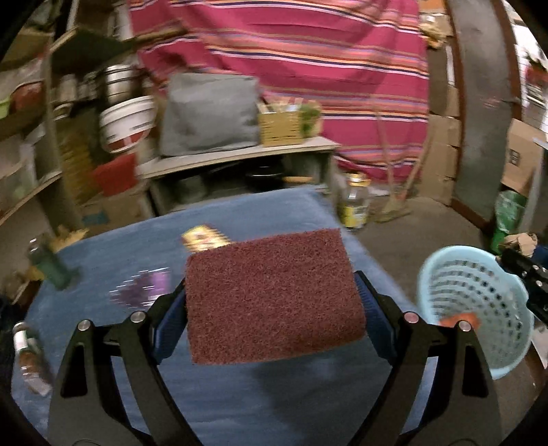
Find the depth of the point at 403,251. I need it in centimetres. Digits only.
96.9
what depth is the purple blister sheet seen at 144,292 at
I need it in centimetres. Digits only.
26.1
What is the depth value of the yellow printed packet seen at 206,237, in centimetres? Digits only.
34.2
